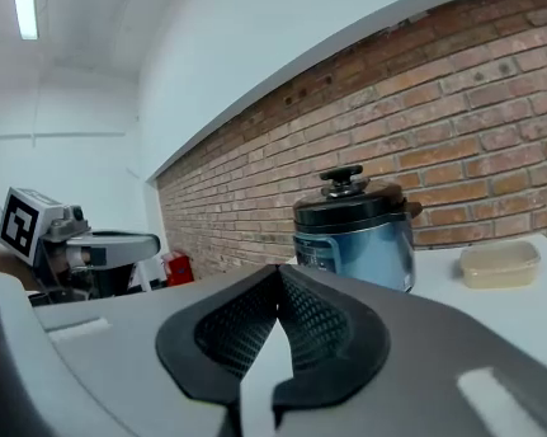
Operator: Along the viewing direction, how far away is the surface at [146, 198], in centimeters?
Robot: 237.7
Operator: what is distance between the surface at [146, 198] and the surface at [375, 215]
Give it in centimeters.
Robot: 283.0
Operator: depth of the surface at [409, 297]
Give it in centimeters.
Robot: 7.2
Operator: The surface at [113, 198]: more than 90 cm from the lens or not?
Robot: yes
